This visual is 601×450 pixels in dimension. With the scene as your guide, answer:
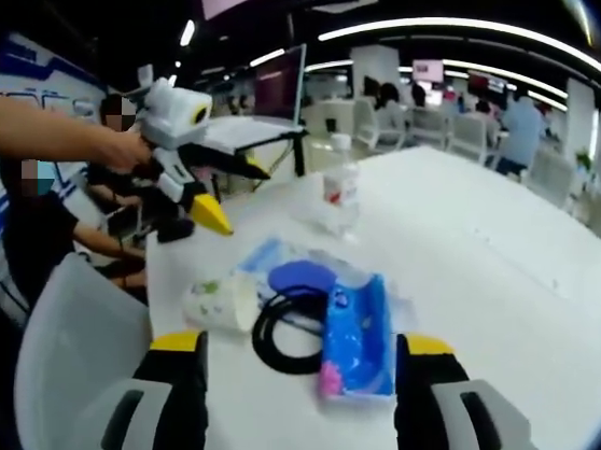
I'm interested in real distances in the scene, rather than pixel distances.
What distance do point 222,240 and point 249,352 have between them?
0.249 metres

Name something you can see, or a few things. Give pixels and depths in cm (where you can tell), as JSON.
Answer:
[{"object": "tissue pack", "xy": [358, 333], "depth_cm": 21.3}, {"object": "ring", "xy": [288, 333]}, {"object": "bottle", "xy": [343, 193], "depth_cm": 36.6}, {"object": "cup", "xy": [218, 303], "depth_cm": 23.6}, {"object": "packet", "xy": [293, 275], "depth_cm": 32.9}]

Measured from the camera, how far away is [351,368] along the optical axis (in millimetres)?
184

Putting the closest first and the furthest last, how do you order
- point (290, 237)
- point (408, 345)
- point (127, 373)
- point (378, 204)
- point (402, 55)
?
point (408, 345) < point (127, 373) < point (290, 237) < point (378, 204) < point (402, 55)

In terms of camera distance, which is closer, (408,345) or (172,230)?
(408,345)

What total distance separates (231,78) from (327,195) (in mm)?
5187

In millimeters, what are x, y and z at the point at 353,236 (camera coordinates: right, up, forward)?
(98, -20, 412)

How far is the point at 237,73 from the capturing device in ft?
13.566

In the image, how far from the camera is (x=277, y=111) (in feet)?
2.088

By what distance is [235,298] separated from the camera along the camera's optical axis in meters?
0.235

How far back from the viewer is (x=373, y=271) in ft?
1.090

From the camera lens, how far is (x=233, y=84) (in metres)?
4.211

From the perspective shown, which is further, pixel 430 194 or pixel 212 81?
pixel 212 81

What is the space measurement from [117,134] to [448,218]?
618 millimetres

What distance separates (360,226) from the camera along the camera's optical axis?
43.6 centimetres

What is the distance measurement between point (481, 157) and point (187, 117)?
8.502 ft

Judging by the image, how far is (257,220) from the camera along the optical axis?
488 millimetres

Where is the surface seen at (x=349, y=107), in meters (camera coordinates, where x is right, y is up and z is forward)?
(0.899, 2.169, 3.720)
